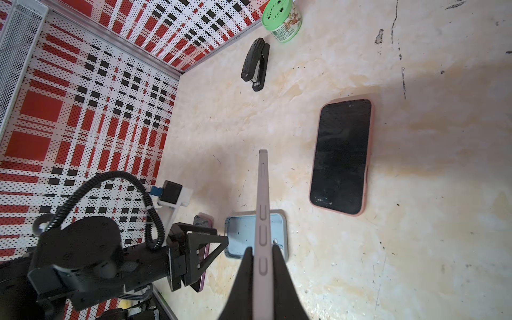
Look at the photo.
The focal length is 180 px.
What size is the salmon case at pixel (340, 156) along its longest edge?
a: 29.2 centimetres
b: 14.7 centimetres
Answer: b: 14.7 centimetres
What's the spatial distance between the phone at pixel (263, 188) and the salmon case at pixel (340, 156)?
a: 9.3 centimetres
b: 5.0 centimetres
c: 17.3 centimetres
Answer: c: 17.3 centimetres
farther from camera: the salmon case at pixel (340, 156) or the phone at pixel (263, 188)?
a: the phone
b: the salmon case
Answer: b: the salmon case
